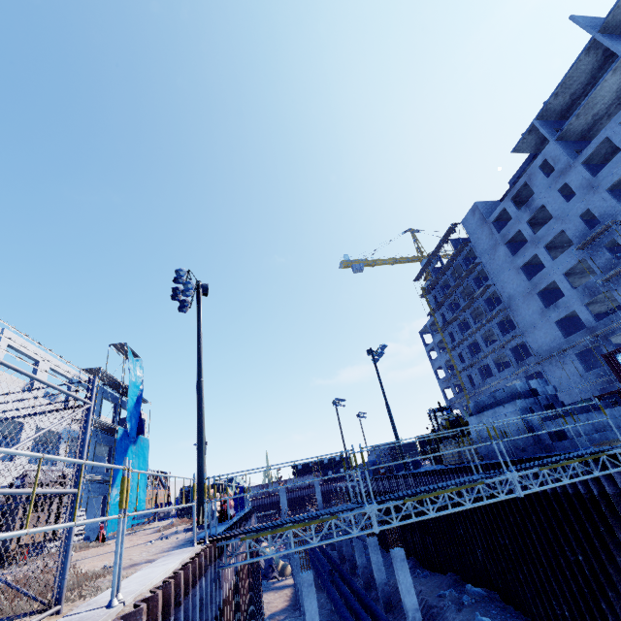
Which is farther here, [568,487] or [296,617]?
[296,617]

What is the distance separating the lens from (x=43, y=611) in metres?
3.29

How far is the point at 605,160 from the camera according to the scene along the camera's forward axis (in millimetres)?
32625

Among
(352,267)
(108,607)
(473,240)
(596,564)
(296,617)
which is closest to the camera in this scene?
(108,607)

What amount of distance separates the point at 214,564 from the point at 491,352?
4830 cm

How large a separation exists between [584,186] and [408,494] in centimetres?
3867

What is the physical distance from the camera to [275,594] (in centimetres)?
2784

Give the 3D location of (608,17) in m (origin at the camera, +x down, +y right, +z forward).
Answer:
(-26.66, 27.19, 28.30)

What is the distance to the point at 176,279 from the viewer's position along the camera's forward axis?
53.7 ft

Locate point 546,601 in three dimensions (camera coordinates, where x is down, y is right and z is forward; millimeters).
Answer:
(11794, 9589, 12602)

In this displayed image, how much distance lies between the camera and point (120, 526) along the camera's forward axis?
139 inches

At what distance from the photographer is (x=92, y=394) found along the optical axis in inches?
181

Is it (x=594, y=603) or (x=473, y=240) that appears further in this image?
(x=473, y=240)

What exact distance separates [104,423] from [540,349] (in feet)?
155

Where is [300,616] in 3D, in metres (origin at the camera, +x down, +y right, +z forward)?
(22.01, -0.73, 22.33)

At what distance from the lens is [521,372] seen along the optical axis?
41281 mm

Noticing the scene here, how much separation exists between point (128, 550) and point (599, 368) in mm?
41949

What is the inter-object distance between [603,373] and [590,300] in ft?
24.7

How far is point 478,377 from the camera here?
49875 millimetres

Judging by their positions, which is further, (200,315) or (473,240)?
(473,240)

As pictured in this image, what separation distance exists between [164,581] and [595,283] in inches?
1644

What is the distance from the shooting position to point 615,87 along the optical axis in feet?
98.5

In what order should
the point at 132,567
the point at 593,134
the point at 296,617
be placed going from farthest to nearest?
the point at 593,134 > the point at 296,617 > the point at 132,567
